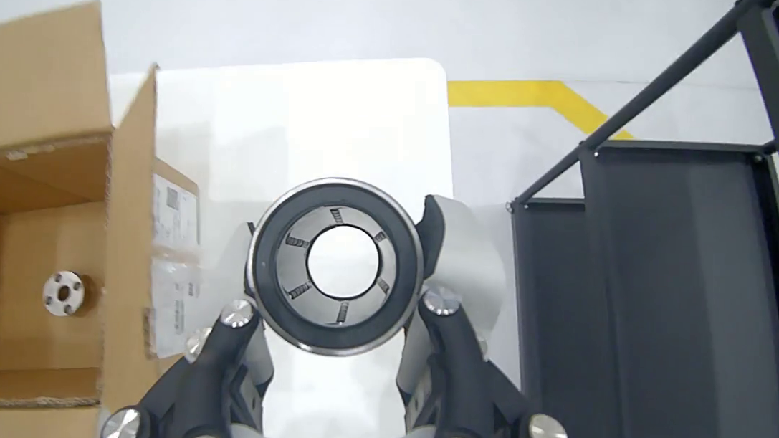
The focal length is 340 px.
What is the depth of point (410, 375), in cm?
9.4
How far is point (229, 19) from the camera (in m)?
1.212
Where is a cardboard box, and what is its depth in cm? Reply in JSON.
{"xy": [18, 179], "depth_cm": 36.2}
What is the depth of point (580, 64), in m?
1.078
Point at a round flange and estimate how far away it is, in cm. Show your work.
Position in the image: (317, 321)
Edge pixels: (318, 353), (352, 180)
Span in pixels = √((352 - 318)² + (353 - 180)²) = 176 px
Physical span ≈ 5.4 cm
Depth = focal length × physical span / span in pixels = 340 × 5.4 / 176 = 10.4 cm
